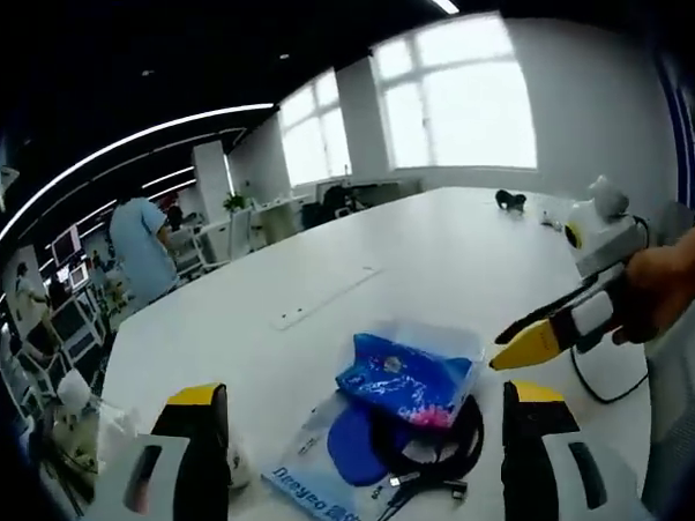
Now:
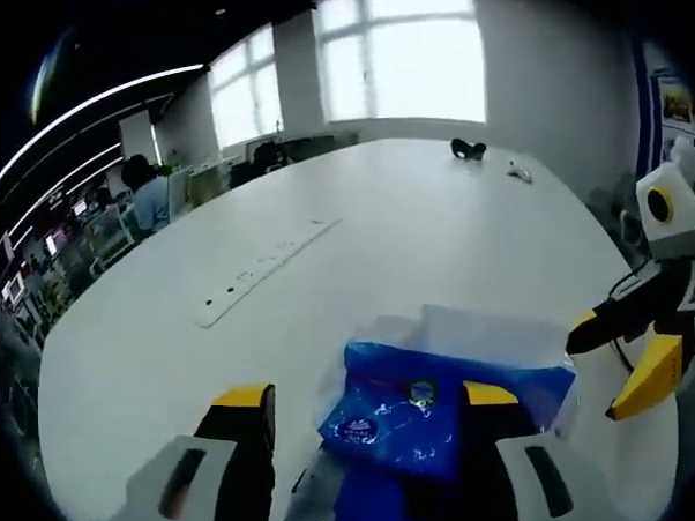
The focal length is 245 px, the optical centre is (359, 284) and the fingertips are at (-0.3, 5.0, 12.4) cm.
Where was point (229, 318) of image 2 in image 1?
[297, 326]
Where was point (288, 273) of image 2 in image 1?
[341, 303]
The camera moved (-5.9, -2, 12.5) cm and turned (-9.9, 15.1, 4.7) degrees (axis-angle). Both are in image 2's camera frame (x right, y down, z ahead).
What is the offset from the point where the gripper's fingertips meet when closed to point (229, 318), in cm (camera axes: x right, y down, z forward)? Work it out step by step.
In image 1: (297, 326)
Lens distortion: significant, but it mostly cancels in the depth
Corrected for the turn = (297, 326) rotated by (9.9, -15.1, -4.7) degrees = (226, 293)
Parallax in y = 293 - 318 = -25 px
Pixels from centre = 293 - 284 = 9 px
Depth = (focal length · move down - pixels from centre · move ahead) / parallax = (245 · (-2) - 9 · 12.5) / (-25) = (-490 - 112.5) / (-25) = -602.5 / (-25) = 24.1 cm
Right of the camera ≈ -14.4 cm
Down from the camera ≈ 3.7 cm
Offset = (right, down, depth) - fingertips = (-14.4, 3.7, 24.1) - (-0.3, 5.0, 12.4) = (-14.1, -1.3, 11.7) cm
Between the fingers? no
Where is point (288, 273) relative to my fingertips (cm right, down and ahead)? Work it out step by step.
In image 1: (341, 303)
Lens distortion: too large to triangulate
Estimated depth ≈ 30.4 cm
Right of the camera ≈ -9.1 cm
Down from the camera ≈ -1.4 cm
Offset = (right, down, depth) - fingertips = (-9.1, -1.4, 30.4) - (-0.3, 5.0, 12.4) = (-8.8, -6.4, 18.0) cm
Between the fingers? no
